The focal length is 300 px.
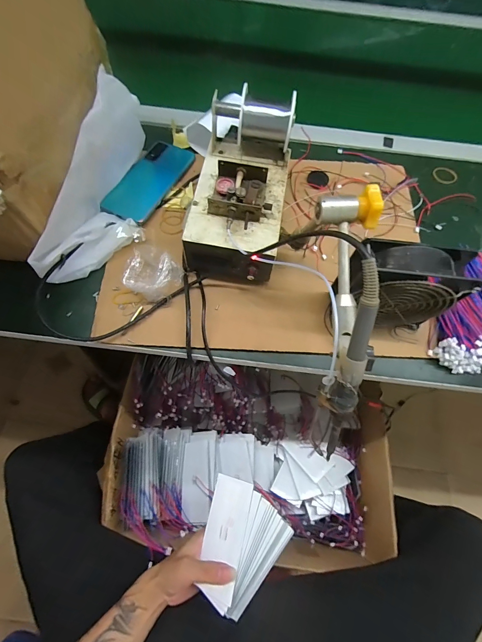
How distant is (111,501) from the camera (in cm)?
51.6

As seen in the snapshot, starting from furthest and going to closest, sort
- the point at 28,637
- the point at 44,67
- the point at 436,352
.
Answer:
the point at 28,637 → the point at 436,352 → the point at 44,67

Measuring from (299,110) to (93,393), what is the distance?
114.7 cm

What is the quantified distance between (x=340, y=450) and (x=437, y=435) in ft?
2.087

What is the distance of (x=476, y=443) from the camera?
3.236ft

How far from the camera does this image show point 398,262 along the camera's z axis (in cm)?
29.7

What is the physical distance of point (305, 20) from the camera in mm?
832

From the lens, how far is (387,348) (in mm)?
383

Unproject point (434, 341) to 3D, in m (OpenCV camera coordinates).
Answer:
(0.246, 0.026, 0.383)

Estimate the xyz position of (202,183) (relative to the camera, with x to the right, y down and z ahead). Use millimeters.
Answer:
(-49, -174, 382)

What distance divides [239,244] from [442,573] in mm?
610

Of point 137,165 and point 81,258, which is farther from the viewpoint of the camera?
point 137,165

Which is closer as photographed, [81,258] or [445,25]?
[81,258]

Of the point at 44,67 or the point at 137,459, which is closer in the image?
the point at 44,67

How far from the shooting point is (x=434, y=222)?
463 millimetres

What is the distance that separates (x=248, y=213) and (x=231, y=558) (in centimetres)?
44.1

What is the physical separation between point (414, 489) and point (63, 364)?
4.387 ft

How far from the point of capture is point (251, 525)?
407 millimetres

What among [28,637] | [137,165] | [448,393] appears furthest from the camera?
[448,393]

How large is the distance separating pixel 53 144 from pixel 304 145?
1.247 feet

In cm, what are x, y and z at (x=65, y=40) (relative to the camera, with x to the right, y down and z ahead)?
(-18.7, -29.8, 32.1)

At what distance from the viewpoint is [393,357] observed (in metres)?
0.381

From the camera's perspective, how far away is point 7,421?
1094 millimetres
